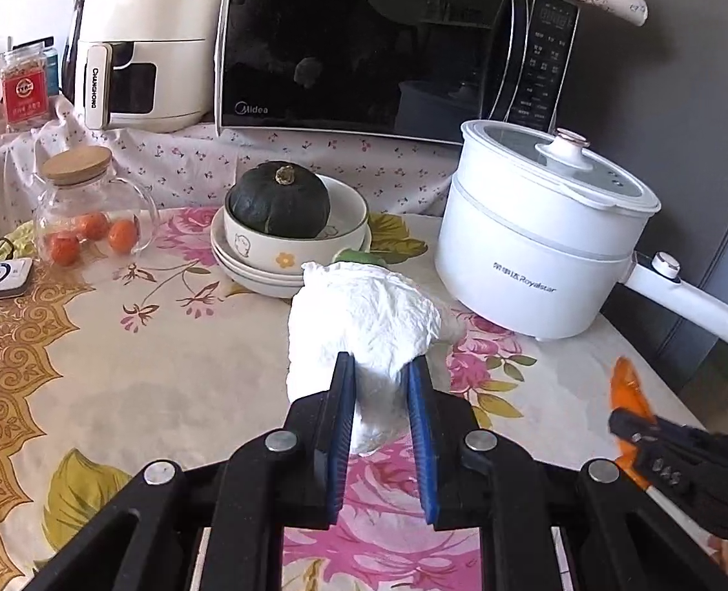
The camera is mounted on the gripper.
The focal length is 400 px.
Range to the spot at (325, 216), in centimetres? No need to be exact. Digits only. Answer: 40
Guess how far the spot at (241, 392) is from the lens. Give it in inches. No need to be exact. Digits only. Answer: 12
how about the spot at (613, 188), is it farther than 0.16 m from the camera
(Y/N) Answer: Y
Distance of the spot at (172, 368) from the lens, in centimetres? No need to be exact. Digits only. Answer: 31
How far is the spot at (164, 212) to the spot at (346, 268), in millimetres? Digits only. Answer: 451
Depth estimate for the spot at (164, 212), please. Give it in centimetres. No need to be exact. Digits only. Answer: 49
